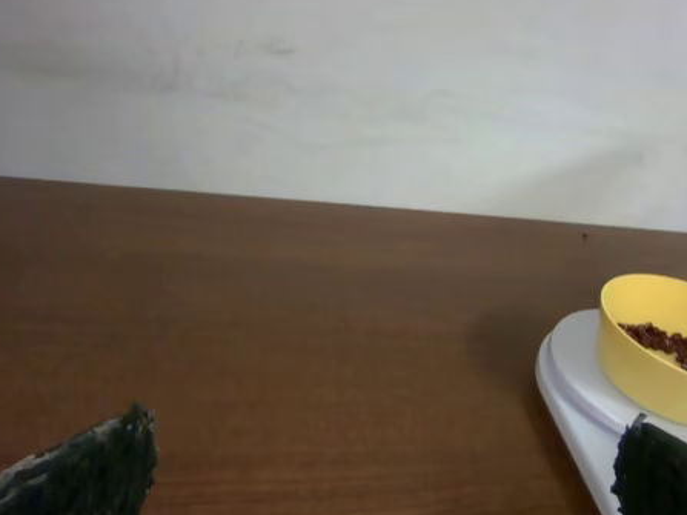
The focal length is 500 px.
In a straight line, how far is the scale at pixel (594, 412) from the fingertips?
(A) 9.3 centimetres
(B) 25.8 centimetres
(C) 13.1 centimetres
(D) 18.4 centimetres
B
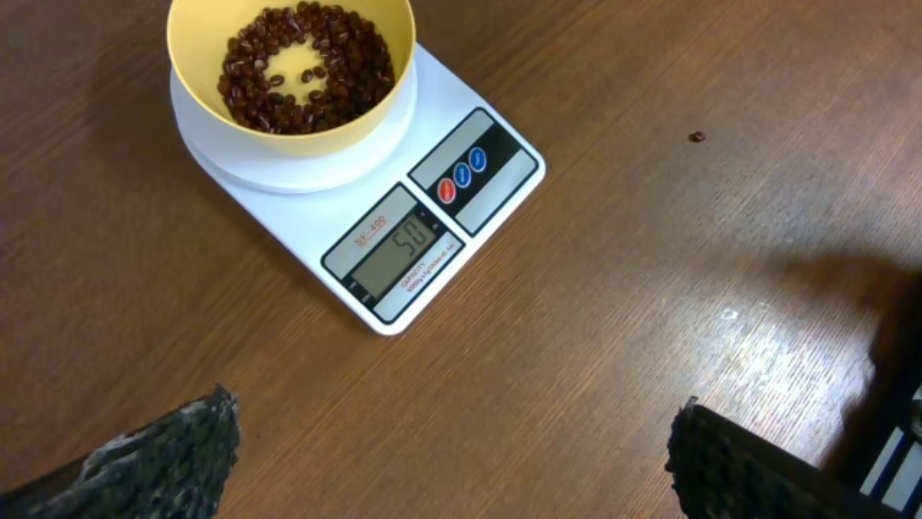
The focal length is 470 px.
In a straight line, how far is the scale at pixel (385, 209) from the fingertips?
(A) 39.1 centimetres
(B) 76.3 centimetres
(C) 20.0 centimetres
(D) 10.2 centimetres
C
